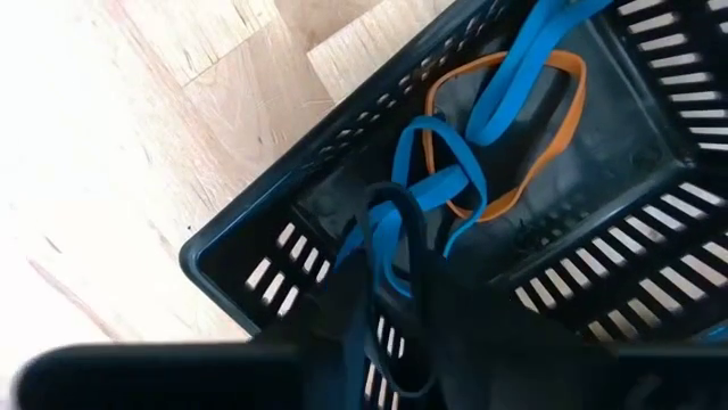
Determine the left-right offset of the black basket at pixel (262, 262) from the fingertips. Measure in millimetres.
left 44
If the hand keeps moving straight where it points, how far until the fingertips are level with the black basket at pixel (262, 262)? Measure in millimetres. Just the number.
12
